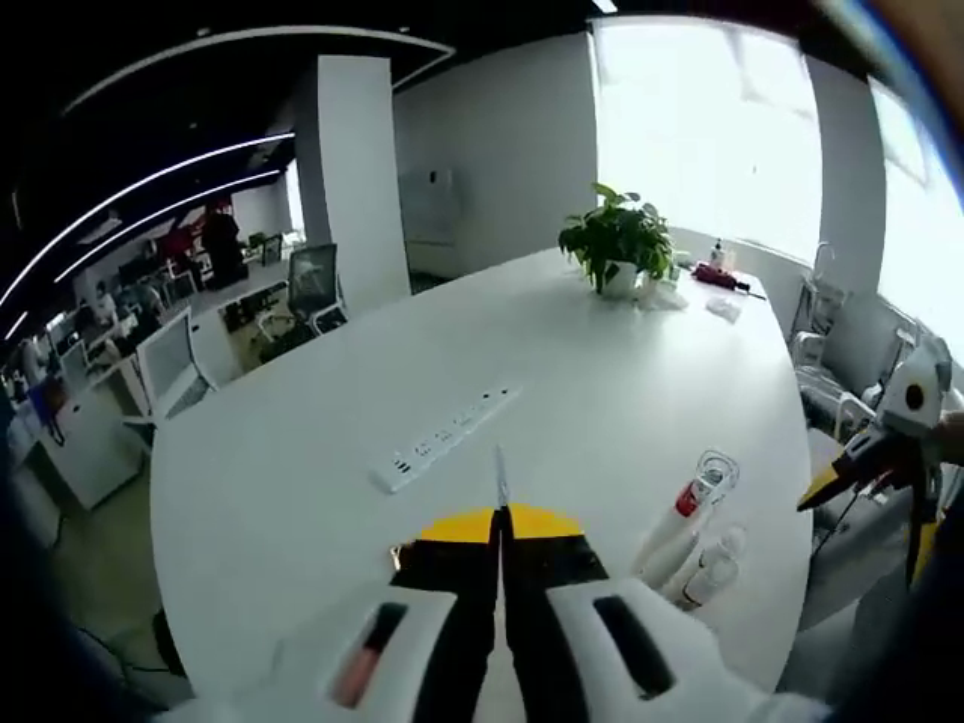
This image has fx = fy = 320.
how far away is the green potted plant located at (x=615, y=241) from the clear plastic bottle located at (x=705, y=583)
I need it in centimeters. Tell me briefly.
Estimated: 88.6 centimeters.
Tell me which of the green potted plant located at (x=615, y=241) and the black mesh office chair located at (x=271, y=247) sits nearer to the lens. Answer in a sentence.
The nearer one is the green potted plant.
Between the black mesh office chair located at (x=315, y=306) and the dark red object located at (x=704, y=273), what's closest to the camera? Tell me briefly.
Closer: the dark red object
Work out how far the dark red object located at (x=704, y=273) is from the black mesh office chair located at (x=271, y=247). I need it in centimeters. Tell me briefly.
Close to 384.0 centimeters.
